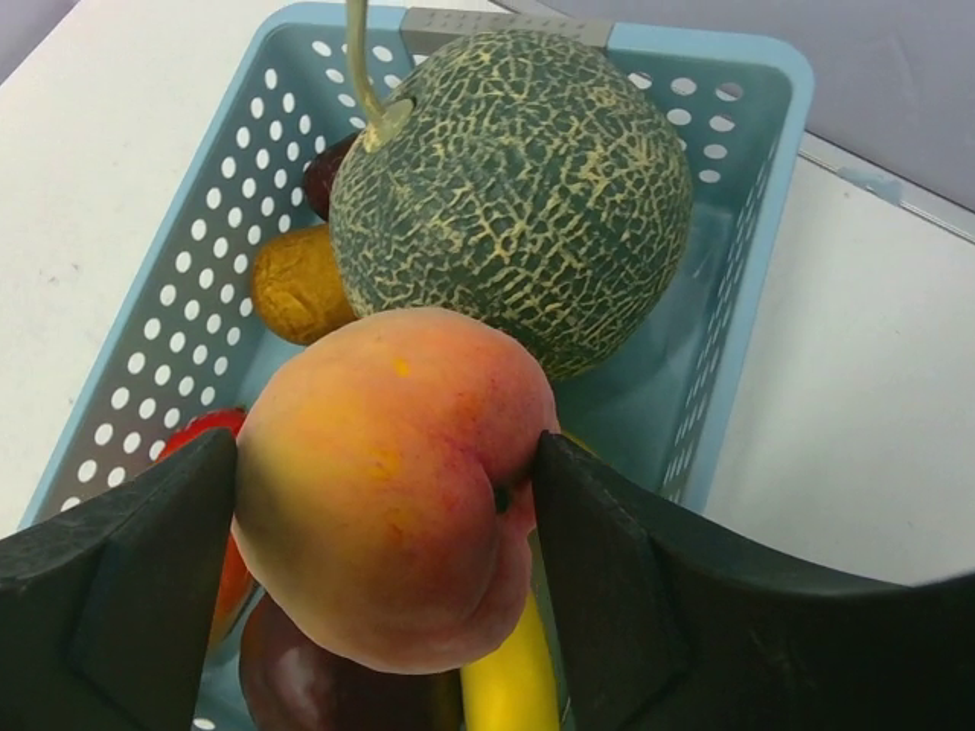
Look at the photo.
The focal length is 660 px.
Out of the peach at (389, 457) and the melon at (518, 183), which is closer to where the gripper's fingertips are? Answer in JSON. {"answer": "peach"}
With the camera as the reference point, is the peach at (389, 457) closer or farther than the banana at (512, 687)? Answer in JSON. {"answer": "closer"}
To get to the banana at (512, 687), what vertical direction in the photo does the melon at (518, 183) need to move in? Answer in JSON. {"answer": "down"}
Left or right in the image: which way should the banana at (512, 687) be moved to line up with the gripper? Answer in JSON. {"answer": "left"}
